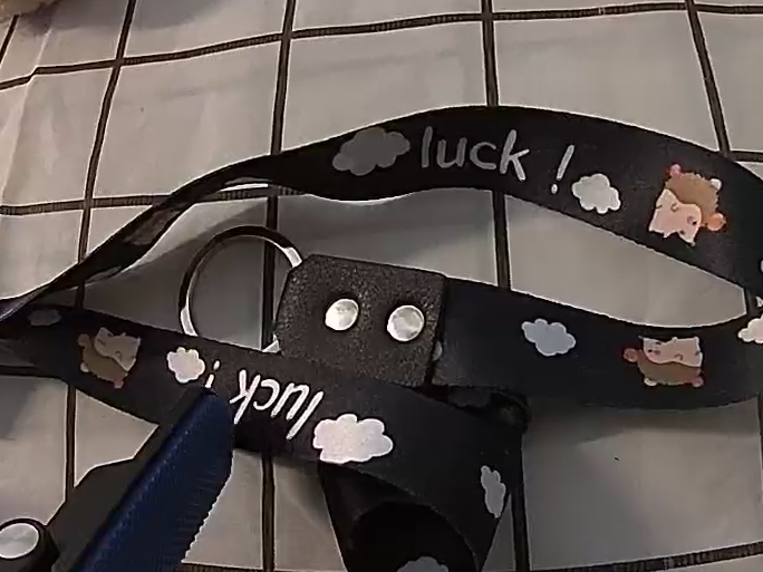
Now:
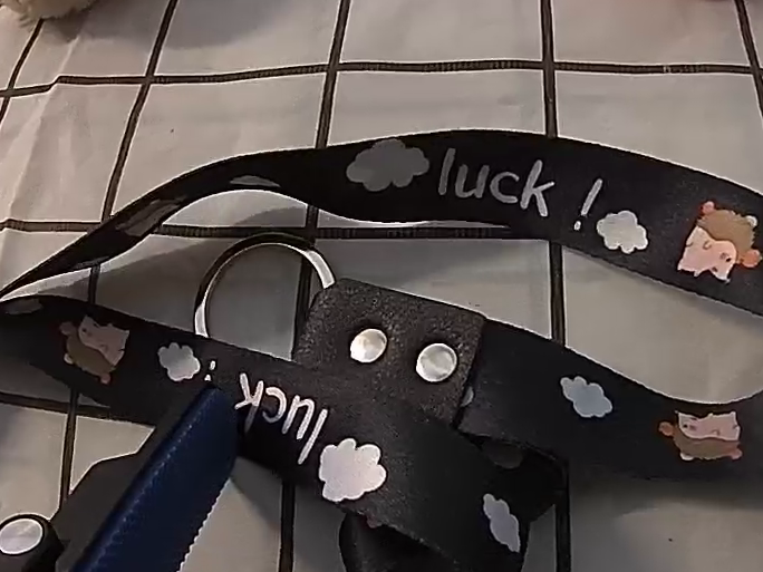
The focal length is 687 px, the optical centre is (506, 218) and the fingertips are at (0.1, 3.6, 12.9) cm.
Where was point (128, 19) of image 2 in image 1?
[96, 7]
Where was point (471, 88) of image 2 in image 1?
[414, 44]
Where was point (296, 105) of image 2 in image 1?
[254, 73]
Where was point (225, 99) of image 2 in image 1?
[191, 74]
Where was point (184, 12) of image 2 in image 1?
out of view
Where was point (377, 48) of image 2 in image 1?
[327, 14]
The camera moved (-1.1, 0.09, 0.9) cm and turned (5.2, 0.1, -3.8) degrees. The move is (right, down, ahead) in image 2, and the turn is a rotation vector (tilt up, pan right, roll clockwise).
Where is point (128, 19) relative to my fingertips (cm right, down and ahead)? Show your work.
In image 1: (96, 7)
Lens distortion: too large to triangulate
Depth ≈ 15.5 cm
Right of the camera ≈ -9.9 cm
Down from the camera ≈ -5.2 cm
Offset = (right, down, depth) − fingertips = (-9.9, -5.2, 15.5) − (0.1, 3.6, 12.9) = (-10.0, -8.8, 2.6) cm
If I closed now, would that point be between the fingertips? no
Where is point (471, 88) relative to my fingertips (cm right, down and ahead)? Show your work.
In image 1: (414, 44)
Lens distortion: small
Corrected for the turn = (414, 44) rotated by (-5.2, -0.1, 3.8) degrees = (424, 103)
Disparity in x = 424 − 471 = -47 px
Pixels from centre = 424 − 506 = -82 px
Depth = (focal length × move right − pixels from centre × move ahead) / disparity = (687 × (-1.1) − (-82) × 0.9) / (-47) = (-755.7 − (-73.8)) / (-47) = -681.9 / (-47) = 14.5 cm
Right of the camera = (x − centre x) × depth / focal length = (471 − 506) × 14.5 / 687 = -0.7 cm
Down from the camera = (y − centre y) × depth / focal length = (88 − 218) × 14.5 / 687 = -2.7 cm
Offset = (right, down, depth) − fingertips = (-0.7, -2.7, 14.5) − (0.1, 3.6, 12.9) = (-0.8, -6.3, 1.6) cm
If I closed now, would that point be between the fingertips? no
